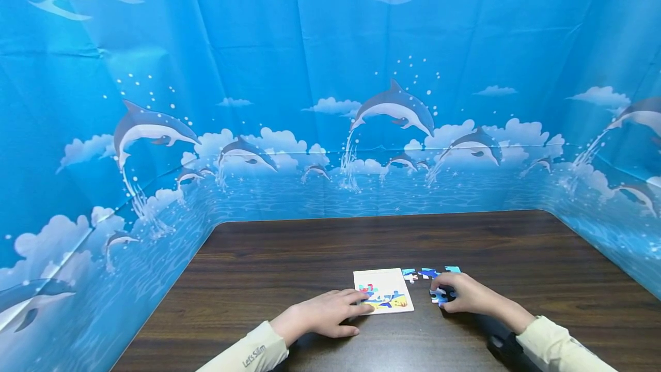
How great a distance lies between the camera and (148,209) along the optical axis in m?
0.538

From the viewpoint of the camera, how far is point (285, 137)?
0.615 metres

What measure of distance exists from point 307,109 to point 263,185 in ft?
0.911

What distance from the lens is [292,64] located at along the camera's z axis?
20.42 inches

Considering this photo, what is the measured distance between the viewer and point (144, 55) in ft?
1.599

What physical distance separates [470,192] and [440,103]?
0.978ft

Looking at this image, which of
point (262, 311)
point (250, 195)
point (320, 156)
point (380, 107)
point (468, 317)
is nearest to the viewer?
point (468, 317)

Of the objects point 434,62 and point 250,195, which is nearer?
point 434,62

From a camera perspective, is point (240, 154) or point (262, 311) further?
point (240, 154)

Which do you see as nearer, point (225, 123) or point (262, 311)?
point (262, 311)

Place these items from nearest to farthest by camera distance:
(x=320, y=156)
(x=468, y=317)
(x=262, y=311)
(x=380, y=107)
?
1. (x=468, y=317)
2. (x=262, y=311)
3. (x=380, y=107)
4. (x=320, y=156)

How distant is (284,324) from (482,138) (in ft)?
1.987

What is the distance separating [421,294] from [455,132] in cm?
41.4

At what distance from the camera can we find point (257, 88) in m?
0.552

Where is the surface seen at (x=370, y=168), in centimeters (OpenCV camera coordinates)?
(8.8, -5.2, 65.7)

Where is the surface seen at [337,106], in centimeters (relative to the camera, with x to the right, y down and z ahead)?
(-0.2, -20.4, 56.7)

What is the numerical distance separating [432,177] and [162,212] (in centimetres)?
68.0

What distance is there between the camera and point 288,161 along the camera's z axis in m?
0.654

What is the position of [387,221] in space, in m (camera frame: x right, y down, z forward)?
(0.146, 0.118, 0.727)

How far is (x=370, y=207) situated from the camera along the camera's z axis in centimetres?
73.2

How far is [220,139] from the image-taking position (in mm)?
629

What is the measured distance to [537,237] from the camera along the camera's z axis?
603mm

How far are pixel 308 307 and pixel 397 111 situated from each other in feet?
1.587
